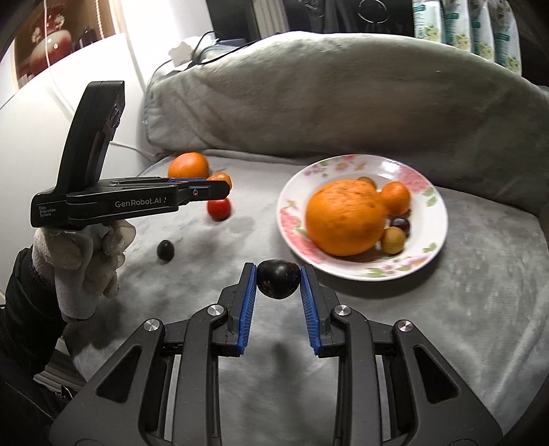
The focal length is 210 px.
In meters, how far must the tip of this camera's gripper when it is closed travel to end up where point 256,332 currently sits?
0.064

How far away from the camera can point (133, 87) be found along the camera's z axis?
36.0 centimetres

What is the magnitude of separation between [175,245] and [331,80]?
0.280 meters

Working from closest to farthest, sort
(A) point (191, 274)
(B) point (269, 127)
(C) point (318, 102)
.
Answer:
1. (A) point (191, 274)
2. (C) point (318, 102)
3. (B) point (269, 127)

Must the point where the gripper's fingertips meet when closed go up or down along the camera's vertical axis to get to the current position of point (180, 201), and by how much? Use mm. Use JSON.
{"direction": "up", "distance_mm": 48}

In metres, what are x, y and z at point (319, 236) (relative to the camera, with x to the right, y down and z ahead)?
(0.035, 0.016, 0.167)

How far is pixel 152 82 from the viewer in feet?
1.220

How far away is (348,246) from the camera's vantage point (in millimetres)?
158

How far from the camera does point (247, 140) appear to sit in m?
0.349

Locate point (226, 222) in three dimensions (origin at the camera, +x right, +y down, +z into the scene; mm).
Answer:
(-62, 7, 259)

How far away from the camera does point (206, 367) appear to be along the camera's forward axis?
0.154 feet

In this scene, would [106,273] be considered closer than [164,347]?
No

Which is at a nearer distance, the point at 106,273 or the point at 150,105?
the point at 106,273

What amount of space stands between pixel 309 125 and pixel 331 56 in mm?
102

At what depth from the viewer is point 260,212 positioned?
0.259 meters

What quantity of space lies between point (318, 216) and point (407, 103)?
178 mm

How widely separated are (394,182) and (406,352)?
188mm

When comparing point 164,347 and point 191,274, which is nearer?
point 164,347

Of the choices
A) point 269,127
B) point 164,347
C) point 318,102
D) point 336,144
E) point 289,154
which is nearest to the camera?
point 164,347

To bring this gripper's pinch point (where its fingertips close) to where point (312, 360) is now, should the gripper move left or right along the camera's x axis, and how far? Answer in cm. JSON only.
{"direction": "right", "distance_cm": 2.6}

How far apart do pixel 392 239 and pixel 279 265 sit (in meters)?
0.110

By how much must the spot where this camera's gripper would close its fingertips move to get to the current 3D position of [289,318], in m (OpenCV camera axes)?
(0.010, 0.046, 0.029)

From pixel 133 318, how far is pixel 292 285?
19.0 cm

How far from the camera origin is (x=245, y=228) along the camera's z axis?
244 mm

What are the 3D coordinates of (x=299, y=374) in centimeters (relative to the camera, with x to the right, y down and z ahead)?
(1.7, 11.3, 12.0)

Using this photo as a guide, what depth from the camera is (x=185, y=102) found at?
350mm

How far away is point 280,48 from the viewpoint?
0.689 ft
